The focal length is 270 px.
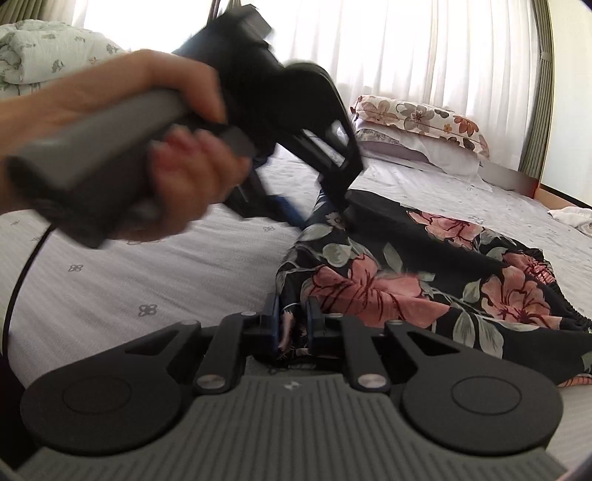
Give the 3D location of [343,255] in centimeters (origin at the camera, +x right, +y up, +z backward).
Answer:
(3.7, -1.5, -20.1)

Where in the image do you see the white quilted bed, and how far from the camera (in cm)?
(129, 281), 17.1 cm

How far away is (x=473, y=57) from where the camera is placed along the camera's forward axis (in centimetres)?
123.1

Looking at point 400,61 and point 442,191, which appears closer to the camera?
point 442,191

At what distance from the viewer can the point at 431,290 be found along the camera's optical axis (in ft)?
0.601

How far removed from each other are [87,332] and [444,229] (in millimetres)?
361

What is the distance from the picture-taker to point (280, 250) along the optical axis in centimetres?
24.5

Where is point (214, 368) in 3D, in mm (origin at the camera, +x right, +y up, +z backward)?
(-19, -33, -60)

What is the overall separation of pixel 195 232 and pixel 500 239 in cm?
34.0

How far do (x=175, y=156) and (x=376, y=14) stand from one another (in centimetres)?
191.0

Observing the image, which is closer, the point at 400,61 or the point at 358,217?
the point at 358,217

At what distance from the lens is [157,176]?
8.9 centimetres

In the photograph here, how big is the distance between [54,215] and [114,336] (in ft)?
0.299

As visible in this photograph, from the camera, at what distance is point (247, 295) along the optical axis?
0.594 feet

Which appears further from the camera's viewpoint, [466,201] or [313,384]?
[466,201]

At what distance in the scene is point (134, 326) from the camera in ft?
0.439

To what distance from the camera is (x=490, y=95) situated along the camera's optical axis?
51.14 inches

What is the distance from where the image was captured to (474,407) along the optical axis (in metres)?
0.040
